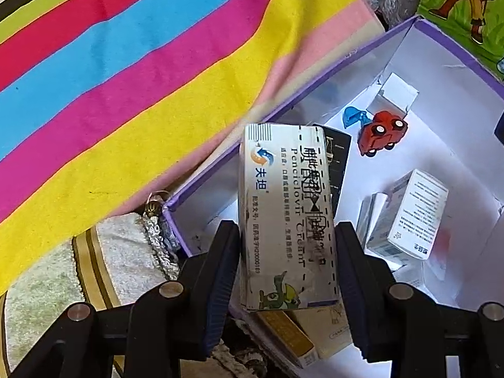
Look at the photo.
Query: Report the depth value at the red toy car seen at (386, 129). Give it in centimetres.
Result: 30.7cm
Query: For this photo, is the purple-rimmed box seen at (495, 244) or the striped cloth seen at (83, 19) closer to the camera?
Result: the striped cloth
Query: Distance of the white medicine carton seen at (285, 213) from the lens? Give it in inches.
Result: 4.5in
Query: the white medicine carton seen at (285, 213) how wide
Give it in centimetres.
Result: 3.4cm
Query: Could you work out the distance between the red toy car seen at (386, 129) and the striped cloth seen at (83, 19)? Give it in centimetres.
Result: 30.4cm
